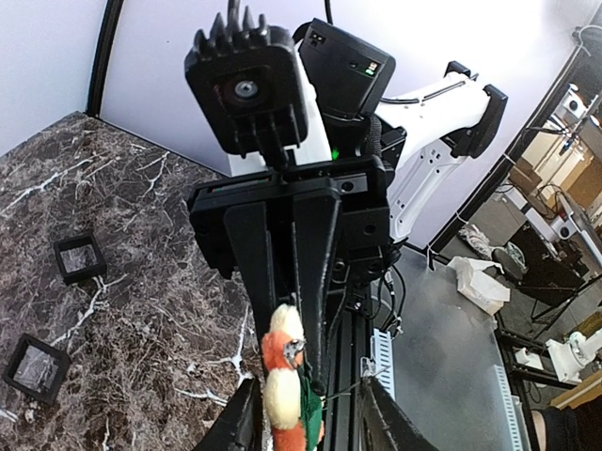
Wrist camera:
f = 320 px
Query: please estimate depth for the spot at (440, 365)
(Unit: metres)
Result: 0.569 m from the camera.
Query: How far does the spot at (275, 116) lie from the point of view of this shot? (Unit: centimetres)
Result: I'd say 11.2 cm.
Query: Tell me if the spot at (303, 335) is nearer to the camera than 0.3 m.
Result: Yep.
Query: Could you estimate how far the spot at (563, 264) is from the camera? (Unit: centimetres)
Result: I'd say 251.0 cm.
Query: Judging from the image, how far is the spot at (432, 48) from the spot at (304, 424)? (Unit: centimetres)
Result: About 69.3 cm apart.
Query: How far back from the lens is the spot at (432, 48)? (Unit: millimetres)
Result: About 558 mm from the camera.
